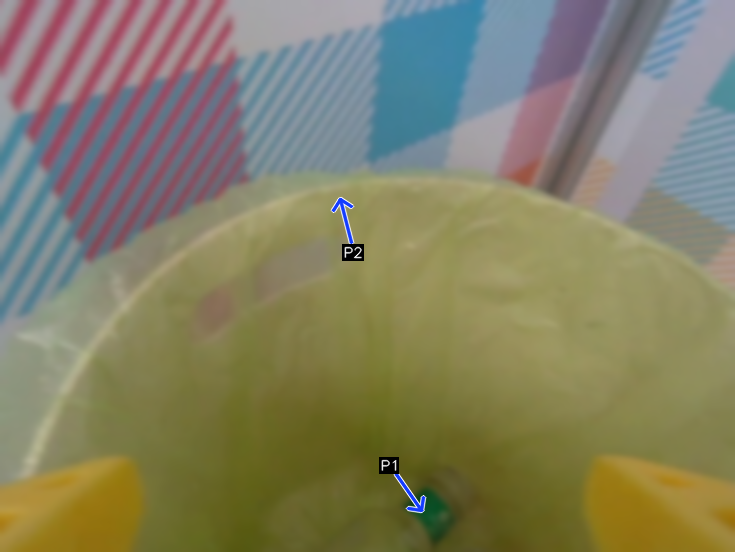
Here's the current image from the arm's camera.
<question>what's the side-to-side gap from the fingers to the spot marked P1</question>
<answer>Roughly 2 inches right for the spot marked P1.</answer>
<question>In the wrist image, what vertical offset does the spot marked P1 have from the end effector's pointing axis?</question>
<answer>A correction of 9 inches down.</answer>
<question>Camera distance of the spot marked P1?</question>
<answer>It's about 14 inches away.</answer>
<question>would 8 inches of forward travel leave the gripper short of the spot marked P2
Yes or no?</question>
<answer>No.</answer>
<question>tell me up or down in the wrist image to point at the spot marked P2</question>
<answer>Direction: up.</answer>
